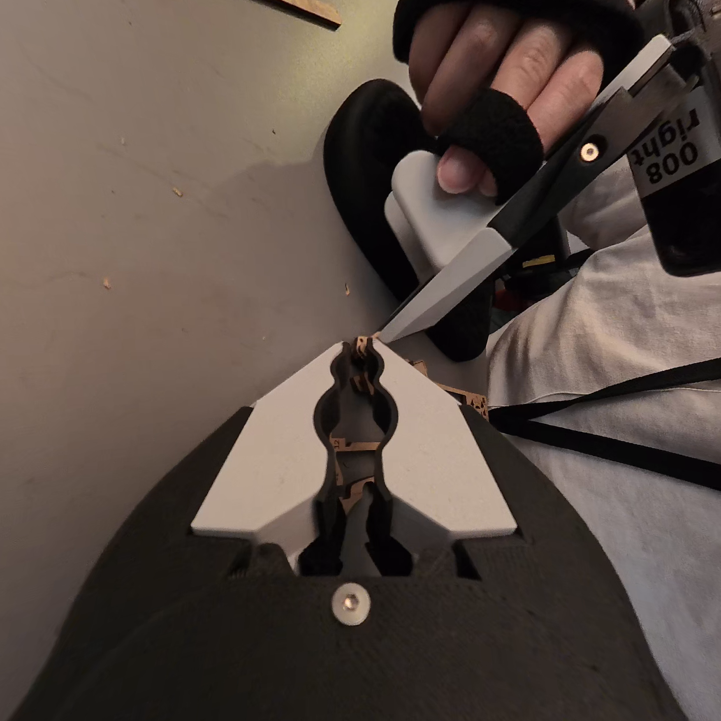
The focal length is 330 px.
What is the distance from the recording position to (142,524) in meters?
0.064

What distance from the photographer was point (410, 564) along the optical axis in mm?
155

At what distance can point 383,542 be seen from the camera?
15.2 centimetres

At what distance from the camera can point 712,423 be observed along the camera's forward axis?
0.197 meters

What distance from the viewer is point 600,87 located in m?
0.134

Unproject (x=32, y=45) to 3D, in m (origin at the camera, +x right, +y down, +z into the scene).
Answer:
(-0.085, -0.081, 0.089)

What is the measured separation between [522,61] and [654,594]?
0.285 m

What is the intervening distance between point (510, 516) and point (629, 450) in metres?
0.214

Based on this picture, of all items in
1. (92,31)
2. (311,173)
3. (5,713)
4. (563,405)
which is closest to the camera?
(5,713)

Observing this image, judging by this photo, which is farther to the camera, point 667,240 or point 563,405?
point 563,405

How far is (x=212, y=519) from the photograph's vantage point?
6.5cm

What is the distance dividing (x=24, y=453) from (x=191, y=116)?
117mm

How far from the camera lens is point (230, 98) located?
0.135 m

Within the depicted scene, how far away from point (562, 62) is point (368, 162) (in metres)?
0.084

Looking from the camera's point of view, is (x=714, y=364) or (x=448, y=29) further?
(x=714, y=364)

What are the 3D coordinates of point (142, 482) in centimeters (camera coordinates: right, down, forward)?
(-6.0, 3.4, 8.9)

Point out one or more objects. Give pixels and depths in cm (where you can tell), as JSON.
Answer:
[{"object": "wooden model assembly", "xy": [471, 399]}, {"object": "wooden strip", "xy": [291, 0], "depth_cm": 16.8}]

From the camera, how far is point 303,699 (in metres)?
0.040
